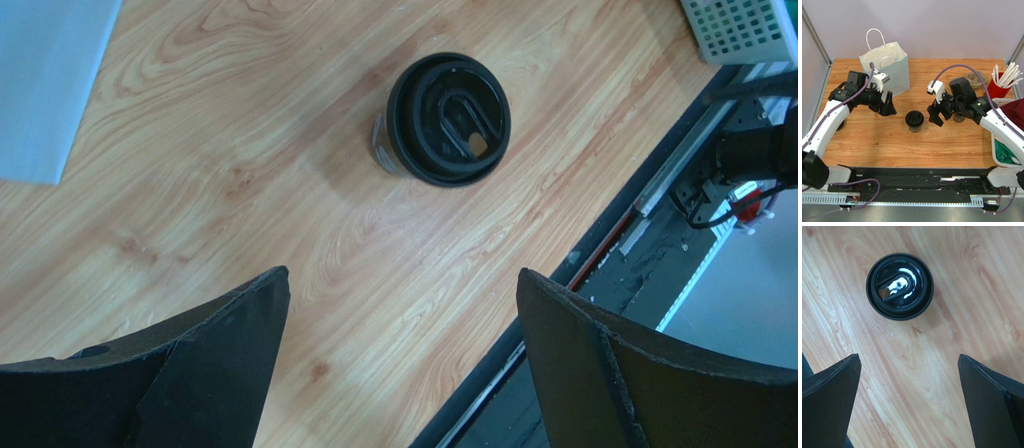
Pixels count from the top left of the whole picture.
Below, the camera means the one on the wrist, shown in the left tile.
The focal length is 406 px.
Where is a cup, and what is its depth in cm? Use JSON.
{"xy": [448, 119], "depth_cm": 25.8}
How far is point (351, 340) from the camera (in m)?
0.35
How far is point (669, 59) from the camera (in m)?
0.48
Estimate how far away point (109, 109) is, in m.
0.28
